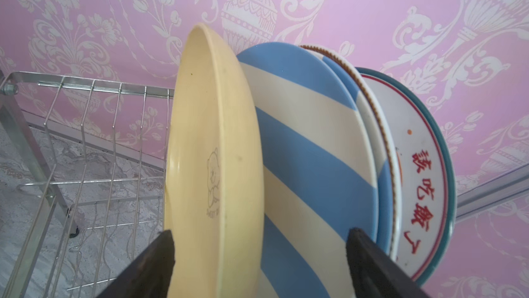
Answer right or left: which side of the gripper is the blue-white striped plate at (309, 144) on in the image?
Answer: right
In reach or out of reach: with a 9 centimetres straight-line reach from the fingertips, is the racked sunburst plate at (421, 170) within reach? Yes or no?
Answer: no
